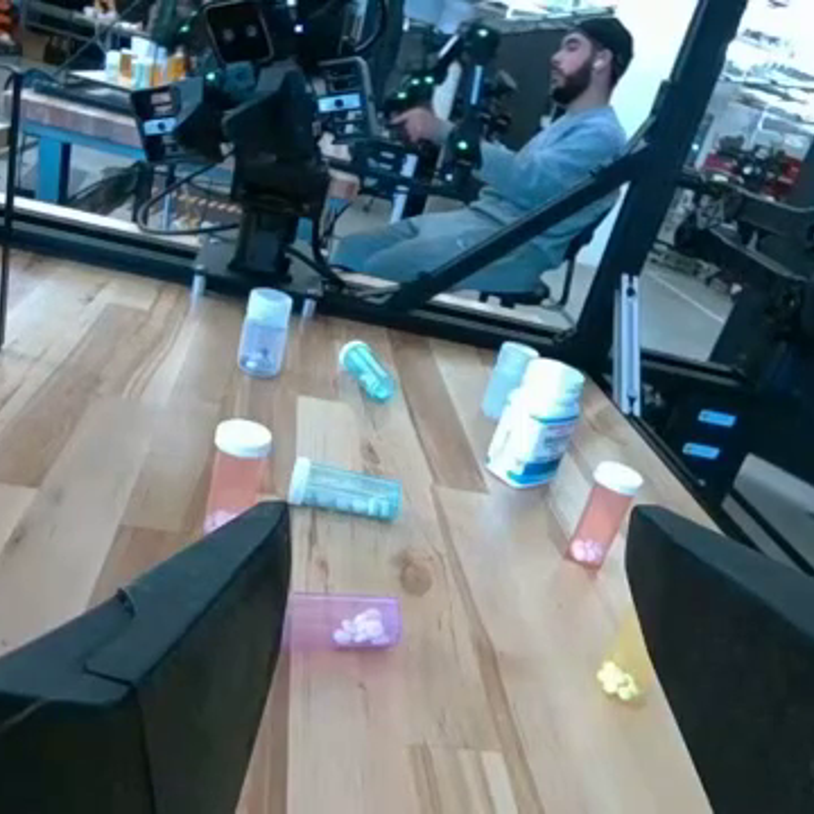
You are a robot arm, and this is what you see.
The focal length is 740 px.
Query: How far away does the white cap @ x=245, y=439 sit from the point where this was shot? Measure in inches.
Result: Looks like 13.8 inches.
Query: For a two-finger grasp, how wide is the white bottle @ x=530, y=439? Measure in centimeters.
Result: 4.8 centimeters or so.
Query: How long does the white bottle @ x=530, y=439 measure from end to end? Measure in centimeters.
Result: Estimated 9.1 centimeters.
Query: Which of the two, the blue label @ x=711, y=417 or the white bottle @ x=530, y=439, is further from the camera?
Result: the blue label
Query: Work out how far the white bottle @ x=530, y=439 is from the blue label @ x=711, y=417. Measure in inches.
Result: Estimated: 17.4 inches.
